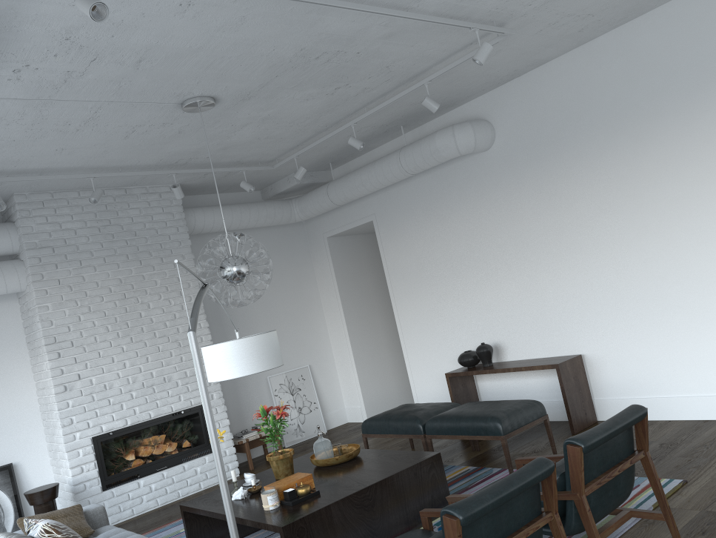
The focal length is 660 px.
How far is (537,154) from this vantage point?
603cm

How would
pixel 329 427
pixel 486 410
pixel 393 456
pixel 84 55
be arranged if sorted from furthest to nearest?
pixel 329 427
pixel 486 410
pixel 393 456
pixel 84 55

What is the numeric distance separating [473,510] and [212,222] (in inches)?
223

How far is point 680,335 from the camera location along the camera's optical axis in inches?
208

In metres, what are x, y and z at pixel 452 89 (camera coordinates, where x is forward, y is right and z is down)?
(5.99, 0.86, -1.64)

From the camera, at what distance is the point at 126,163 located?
600cm

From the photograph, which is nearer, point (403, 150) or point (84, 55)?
point (84, 55)

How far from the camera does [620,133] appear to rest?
5.42m

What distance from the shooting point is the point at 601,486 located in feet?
10.3

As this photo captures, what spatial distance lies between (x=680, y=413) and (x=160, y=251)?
5139 millimetres

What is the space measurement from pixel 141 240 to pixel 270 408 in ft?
9.57

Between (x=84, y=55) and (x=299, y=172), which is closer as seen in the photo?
(x=84, y=55)

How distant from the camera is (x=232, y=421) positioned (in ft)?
25.3

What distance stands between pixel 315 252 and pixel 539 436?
404 centimetres

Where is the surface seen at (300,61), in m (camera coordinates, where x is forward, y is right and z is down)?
(4.54, -0.40, -1.43)

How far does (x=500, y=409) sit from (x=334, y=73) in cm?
286

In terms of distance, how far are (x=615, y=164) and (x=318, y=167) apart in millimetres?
3646

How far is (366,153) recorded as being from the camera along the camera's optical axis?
7770 millimetres

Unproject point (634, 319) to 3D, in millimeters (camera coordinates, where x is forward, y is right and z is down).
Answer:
(5552, 2337, 423)

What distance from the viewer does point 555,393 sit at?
6.24 m

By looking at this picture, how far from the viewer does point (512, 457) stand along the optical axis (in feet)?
17.7

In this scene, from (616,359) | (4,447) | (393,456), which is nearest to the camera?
(393,456)

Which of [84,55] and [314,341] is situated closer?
[84,55]
